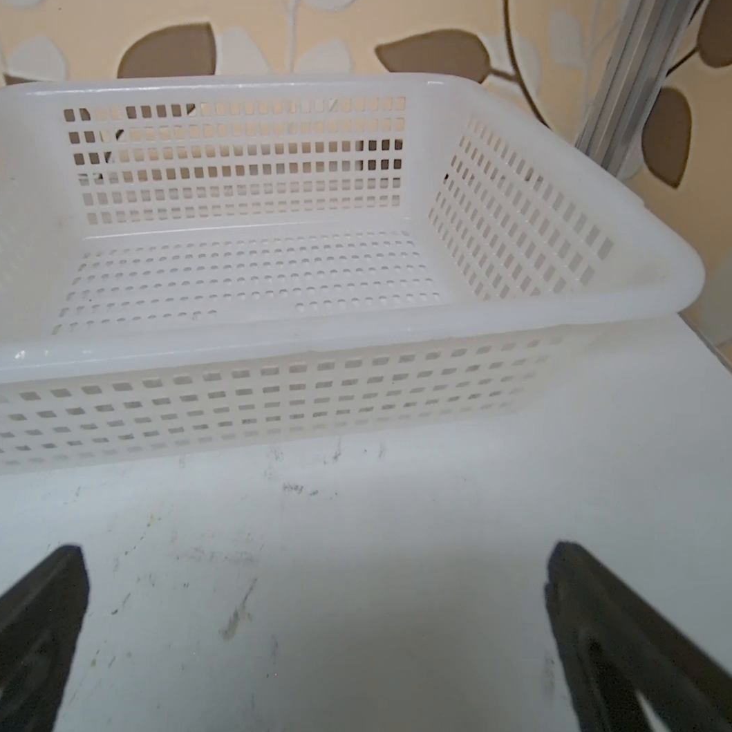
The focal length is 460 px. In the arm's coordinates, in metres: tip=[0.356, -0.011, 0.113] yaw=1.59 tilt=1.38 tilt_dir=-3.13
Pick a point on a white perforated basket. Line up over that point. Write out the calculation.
White perforated basket: pixel (128, 268)
Spot straight below the gripper: (304, 717)
Offset right in the image ≈ -0.134 m
Offset up in the image ≈ 0.245 m
Image right, in the arm's axes = (cos(yaw), sin(yaw)) = (cos(1.59), sin(1.59)) = (-0.019, 1.000)
Image up, in the arm's axes = (-sin(yaw), cos(yaw)) = (-1.000, -0.019)
Move = offset right · image right + offset up · image up = -0.134 · (-0.019, 1.000) + 0.245 · (-1.000, -0.019) = (-0.242, -0.139) m
New position = tip + move = (0.356, -0.011) + (-0.242, -0.139) = (0.114, -0.150) m
Distance to move = √((-0.242)² + (-0.139)²) = 0.279 m
Lined up before moving (within 0.02 m)? 0.279 ≥ 0.02, so no
